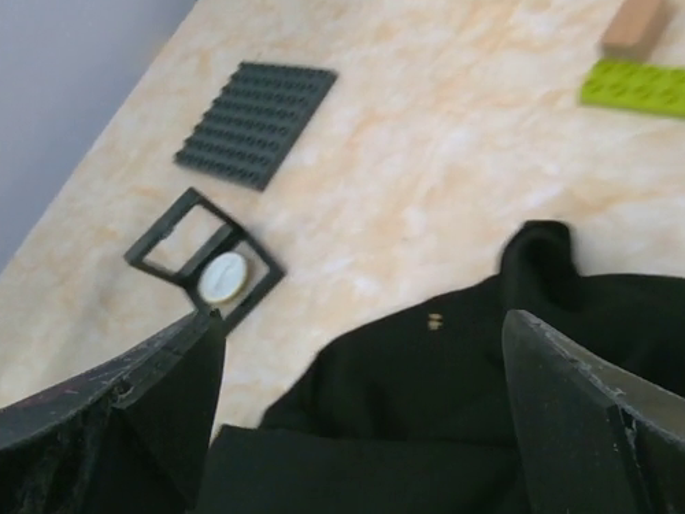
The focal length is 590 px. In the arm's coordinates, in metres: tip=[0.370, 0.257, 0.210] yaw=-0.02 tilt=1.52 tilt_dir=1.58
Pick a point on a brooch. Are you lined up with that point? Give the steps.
Brooch: pixel (221, 273)
Going straight down, the gripper lands at: (505, 477)
Gap right in the picture ≈ -0.206 m
Gap up in the picture ≈ 0.184 m
Picture right, in the arm's axes = (cos(yaw), sin(yaw)) = (cos(-0.02), sin(-0.02)) = (1.000, -0.020)
Picture up, in the arm's axes = (-sin(yaw), cos(yaw)) = (0.020, 1.000)
Move = gap right × picture right + gap up × picture up = -0.206 × (1.000, -0.020) + 0.184 × (0.020, 1.000) = (-0.202, 0.188) m
Target = tip + move = (0.370, 0.257) + (-0.202, 0.188) = (0.168, 0.445) m
Distance to move = √((-0.202)² + 0.188²) = 0.276 m
Lined up (within 0.02 m)? 0.276 ≥ 0.02, so no
